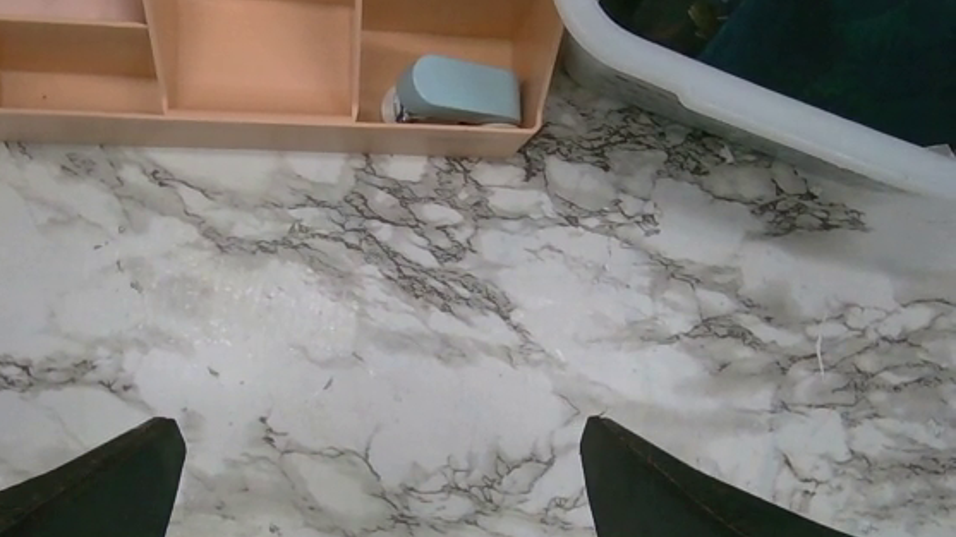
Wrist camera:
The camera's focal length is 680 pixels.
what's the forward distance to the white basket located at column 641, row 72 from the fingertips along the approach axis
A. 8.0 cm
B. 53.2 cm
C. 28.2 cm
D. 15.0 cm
D. 15.0 cm

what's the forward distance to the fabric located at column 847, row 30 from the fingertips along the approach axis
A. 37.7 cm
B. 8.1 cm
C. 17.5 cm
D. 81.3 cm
C. 17.5 cm

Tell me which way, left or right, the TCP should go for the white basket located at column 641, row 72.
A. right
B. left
A. right

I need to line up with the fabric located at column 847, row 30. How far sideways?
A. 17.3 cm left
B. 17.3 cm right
B. 17.3 cm right

